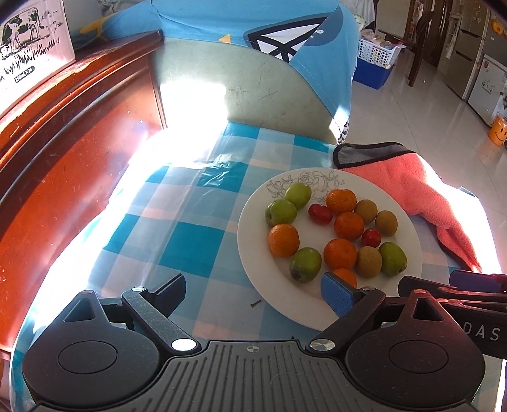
<question>How far is the white plate from me, looking through this camera (cm)?</question>
<answer>~19.3 cm</answer>
<question>Range to the red cherry tomato at pixel <321, 213> (cm)?</question>
<answer>~24.6 cm</answer>
<question>The green fruit at pixel <305, 263> — how wide is it in reality (cm)?</question>
<answer>~2.7 cm</answer>
<question>What's the grasp width for the red cherry tomato at pixel <321, 213> (cm)?</question>
<answer>~2.7 cm</answer>
<question>Find the distance between the green fruit at pixel <305, 263> and the camera. [cm]</question>
<answer>~19.7 cm</answer>
